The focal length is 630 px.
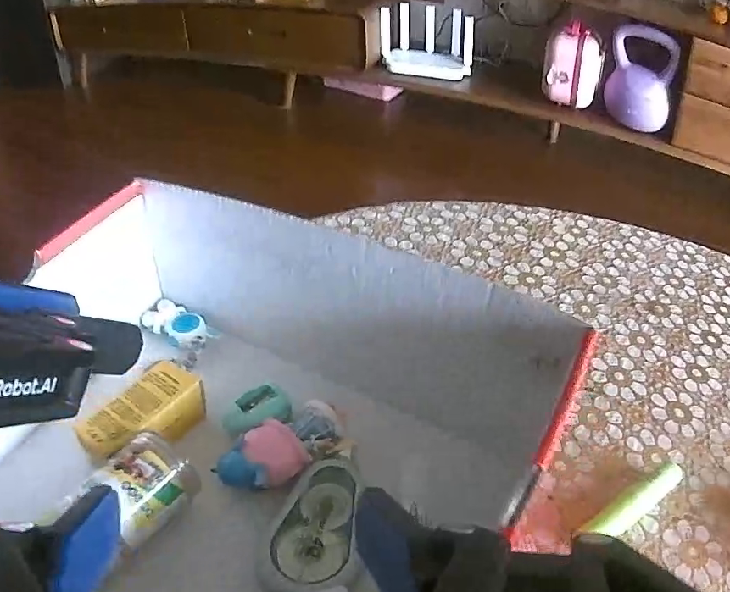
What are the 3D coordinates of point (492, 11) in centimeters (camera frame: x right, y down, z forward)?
(41.3, -85.6, 175.4)

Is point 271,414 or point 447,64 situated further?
point 447,64

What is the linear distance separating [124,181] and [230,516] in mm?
1481

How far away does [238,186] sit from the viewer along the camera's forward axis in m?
1.570

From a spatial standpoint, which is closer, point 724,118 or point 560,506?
point 560,506

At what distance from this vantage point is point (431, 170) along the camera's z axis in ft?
5.354

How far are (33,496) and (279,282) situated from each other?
190 millimetres

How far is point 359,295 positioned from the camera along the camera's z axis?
0.340m

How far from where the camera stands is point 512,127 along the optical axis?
182.6 centimetres

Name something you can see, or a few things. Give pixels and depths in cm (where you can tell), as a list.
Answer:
- light green tube [632,500]: 31.1 cm
- colourful label [148,487]: 27.8 cm
- yellow carton [144,411]: 32.5 cm
- oval grey clear-topped case [309,525]

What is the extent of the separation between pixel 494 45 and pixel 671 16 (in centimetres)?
59.6

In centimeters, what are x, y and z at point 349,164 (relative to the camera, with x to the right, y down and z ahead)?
(-3.4, -34.5, 164.2)

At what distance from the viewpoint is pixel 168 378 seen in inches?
13.58

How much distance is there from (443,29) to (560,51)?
0.382m

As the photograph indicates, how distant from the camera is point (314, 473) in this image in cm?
31.9

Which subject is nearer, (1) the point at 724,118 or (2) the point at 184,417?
(2) the point at 184,417

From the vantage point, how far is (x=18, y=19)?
197.5cm

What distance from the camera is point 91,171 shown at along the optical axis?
1645 millimetres
